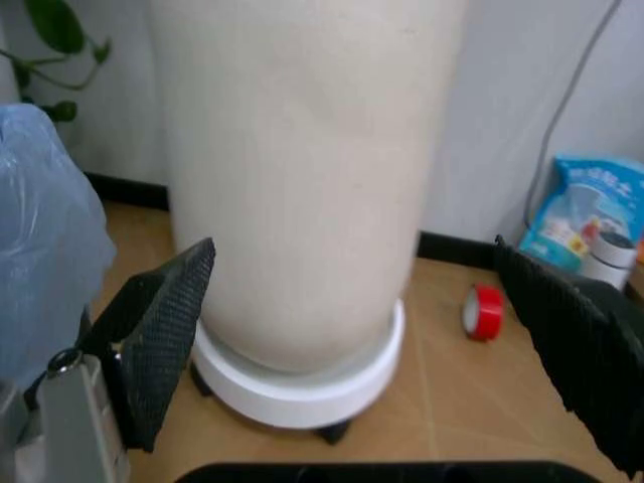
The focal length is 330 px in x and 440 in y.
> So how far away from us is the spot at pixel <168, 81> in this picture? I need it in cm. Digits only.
37.1
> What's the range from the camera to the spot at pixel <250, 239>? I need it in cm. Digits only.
37.5
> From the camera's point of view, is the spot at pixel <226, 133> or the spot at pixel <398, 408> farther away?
spot at pixel <398, 408>
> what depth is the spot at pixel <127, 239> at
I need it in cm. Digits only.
87.5
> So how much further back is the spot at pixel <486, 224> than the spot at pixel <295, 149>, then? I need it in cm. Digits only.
54.8
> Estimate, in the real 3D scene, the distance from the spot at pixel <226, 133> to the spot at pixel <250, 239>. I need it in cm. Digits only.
9.3
